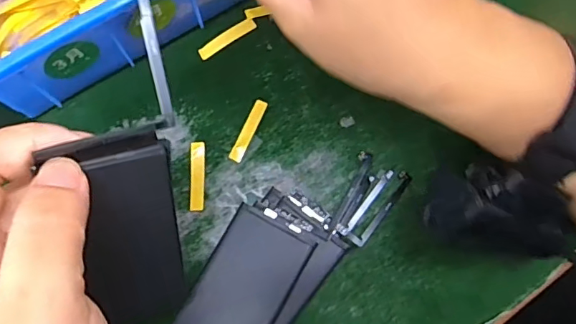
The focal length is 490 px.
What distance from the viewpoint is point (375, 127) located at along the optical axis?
0.287 m

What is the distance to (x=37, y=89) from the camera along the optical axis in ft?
0.857

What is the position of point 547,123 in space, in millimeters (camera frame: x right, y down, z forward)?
(104, -15, 198)

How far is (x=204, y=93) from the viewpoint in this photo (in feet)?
0.959

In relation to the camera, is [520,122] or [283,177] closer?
[520,122]

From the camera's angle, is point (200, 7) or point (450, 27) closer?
point (450, 27)

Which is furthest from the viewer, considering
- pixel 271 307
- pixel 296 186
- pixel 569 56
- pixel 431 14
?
pixel 296 186

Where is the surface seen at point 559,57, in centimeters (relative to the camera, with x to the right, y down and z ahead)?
(11.2, -4.3, 20.3)

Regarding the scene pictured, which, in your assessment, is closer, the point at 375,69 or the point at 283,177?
the point at 375,69

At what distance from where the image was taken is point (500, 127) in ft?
0.648

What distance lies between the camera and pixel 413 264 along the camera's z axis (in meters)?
0.266

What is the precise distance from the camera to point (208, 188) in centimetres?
27.6

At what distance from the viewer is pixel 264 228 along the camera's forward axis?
0.828 feet

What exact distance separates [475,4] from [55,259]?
0.175m

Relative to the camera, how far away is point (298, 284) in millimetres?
249

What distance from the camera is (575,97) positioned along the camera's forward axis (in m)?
0.197

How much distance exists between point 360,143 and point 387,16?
0.379ft

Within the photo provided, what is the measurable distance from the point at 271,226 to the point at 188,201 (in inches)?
2.07

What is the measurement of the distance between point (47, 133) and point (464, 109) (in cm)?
15.3

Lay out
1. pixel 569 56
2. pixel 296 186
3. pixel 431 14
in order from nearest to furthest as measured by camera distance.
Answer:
pixel 431 14 → pixel 569 56 → pixel 296 186

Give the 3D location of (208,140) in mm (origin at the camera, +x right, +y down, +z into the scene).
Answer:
(-45, -12, 283)

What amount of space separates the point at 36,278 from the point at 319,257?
14.6 cm

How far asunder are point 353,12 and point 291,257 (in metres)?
0.127
